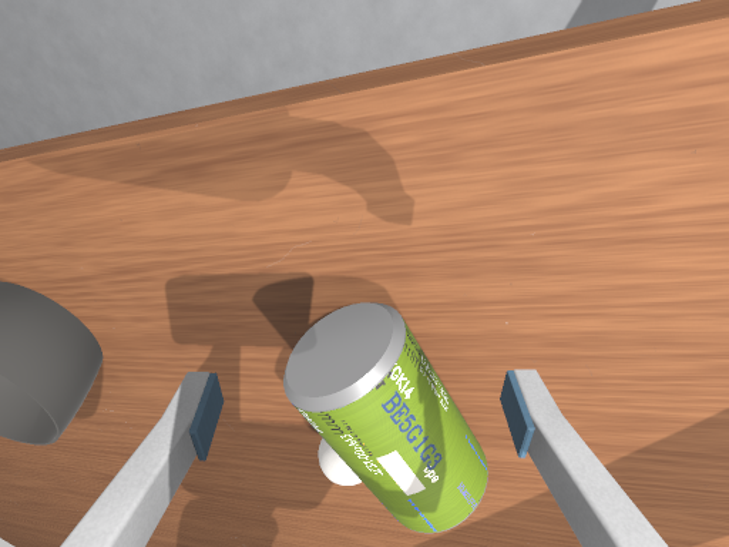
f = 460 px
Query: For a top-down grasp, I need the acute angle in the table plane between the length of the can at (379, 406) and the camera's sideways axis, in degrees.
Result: 62 degrees
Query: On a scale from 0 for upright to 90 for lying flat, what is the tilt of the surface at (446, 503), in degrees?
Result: 55 degrees
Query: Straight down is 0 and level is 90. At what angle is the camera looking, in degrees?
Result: 42 degrees
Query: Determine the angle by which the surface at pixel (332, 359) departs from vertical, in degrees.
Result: 0 degrees
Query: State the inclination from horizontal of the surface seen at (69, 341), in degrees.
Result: 77 degrees
